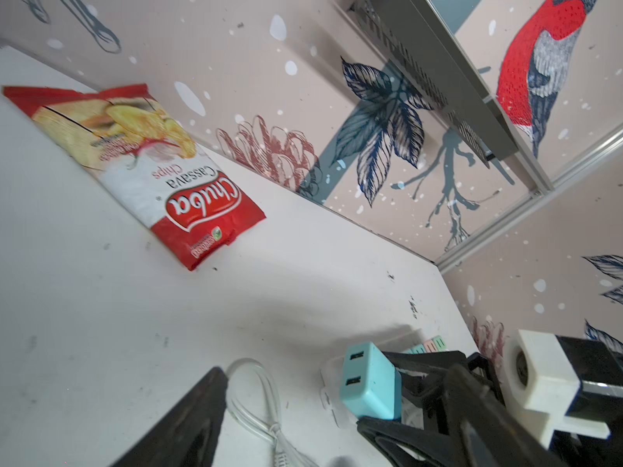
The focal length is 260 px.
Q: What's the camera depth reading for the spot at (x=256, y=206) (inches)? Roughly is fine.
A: 19
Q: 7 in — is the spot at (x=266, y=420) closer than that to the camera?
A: No.
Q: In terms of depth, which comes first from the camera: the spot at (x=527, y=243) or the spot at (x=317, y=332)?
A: spot at (x=317, y=332)
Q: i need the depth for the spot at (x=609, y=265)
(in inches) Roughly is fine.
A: 23
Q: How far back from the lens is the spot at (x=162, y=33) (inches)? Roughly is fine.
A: 18
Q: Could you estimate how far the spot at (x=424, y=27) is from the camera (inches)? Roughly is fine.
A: 13
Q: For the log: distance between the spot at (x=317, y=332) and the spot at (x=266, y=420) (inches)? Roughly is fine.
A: 6
